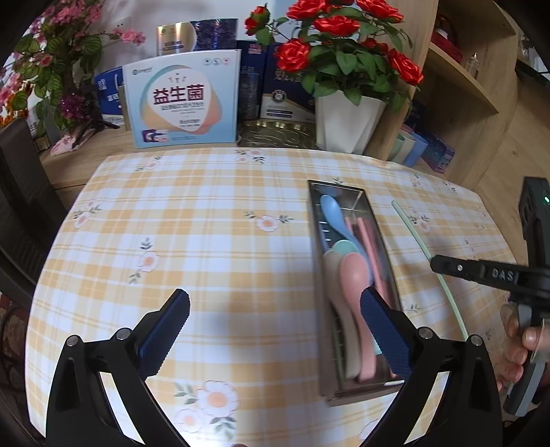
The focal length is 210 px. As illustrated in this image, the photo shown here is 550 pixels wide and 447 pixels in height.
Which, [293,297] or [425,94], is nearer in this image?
[293,297]

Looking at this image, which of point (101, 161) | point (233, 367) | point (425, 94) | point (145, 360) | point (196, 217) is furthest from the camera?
point (425, 94)

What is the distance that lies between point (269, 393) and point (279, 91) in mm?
693

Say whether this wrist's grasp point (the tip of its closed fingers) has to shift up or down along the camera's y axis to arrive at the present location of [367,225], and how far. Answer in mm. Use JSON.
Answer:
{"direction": "up", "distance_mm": 39}

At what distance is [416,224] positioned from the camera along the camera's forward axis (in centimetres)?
34.4

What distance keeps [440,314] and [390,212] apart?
0.676ft

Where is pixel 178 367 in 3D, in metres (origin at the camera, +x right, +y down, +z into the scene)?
(-0.092, 0.134, 0.158)

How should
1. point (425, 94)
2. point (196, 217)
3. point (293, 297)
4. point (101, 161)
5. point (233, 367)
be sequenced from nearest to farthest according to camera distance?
point (233, 367)
point (293, 297)
point (196, 217)
point (101, 161)
point (425, 94)

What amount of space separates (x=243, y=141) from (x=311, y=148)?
174mm

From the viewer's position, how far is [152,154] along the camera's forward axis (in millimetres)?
383

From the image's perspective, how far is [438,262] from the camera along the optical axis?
171 mm

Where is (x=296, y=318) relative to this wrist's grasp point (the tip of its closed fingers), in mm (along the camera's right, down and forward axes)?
(25, 61, 79)

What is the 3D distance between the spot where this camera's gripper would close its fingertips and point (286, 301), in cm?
10.4

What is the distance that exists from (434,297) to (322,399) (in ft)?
0.732

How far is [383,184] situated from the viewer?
0.411 metres

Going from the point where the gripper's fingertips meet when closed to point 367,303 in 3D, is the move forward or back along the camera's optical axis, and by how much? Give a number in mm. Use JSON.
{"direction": "back", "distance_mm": 29}

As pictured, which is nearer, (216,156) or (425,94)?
(216,156)

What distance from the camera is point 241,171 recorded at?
1.201ft

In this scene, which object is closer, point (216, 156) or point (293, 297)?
point (293, 297)

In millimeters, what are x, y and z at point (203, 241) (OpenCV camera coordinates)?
(-89, 16, 259)

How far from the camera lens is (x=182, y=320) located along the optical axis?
0.317 ft

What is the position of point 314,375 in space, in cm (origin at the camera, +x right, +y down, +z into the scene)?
(4.0, 14.5, 17.0)

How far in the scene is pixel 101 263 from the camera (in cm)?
21.0

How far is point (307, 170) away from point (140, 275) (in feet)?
1.097

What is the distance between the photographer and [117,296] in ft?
0.622

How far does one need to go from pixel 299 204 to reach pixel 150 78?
1.388ft

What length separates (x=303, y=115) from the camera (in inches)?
24.17
